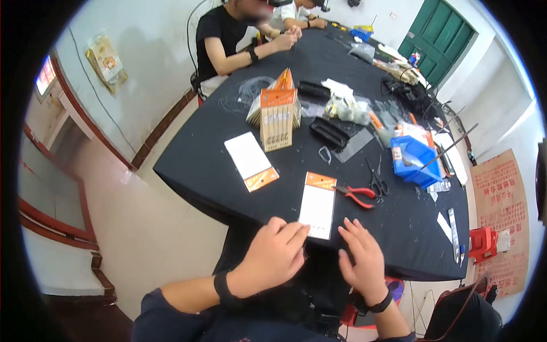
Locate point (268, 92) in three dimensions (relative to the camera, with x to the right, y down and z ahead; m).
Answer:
(-0.030, -0.175, 0.307)

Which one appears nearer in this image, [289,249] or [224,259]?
[289,249]

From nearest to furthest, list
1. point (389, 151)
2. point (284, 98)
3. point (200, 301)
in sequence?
point (200, 301)
point (284, 98)
point (389, 151)

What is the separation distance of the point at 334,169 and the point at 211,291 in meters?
0.374

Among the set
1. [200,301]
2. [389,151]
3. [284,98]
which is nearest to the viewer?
[200,301]

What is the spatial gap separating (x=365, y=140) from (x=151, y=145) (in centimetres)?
132.6

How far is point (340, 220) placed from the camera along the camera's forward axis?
36.6 centimetres

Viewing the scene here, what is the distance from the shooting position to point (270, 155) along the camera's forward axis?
0.407 meters

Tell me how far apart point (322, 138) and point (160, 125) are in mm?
1220

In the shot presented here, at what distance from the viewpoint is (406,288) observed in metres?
0.974

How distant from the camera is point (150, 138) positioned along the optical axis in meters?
0.974

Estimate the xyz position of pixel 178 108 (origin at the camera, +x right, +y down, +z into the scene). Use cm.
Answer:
(-84.2, -59.0, 112.5)

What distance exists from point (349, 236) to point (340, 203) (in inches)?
3.59

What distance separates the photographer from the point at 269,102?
12.55 inches

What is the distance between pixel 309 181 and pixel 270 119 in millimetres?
160

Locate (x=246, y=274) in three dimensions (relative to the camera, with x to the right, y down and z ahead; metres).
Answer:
(-0.058, 0.143, 0.241)

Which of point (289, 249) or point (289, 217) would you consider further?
point (289, 217)

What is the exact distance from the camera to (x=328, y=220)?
1.190ft

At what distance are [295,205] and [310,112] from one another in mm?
282

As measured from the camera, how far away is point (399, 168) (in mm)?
406

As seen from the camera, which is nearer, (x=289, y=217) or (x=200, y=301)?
(x=200, y=301)

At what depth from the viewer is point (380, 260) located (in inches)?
10.99

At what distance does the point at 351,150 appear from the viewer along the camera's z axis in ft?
1.464
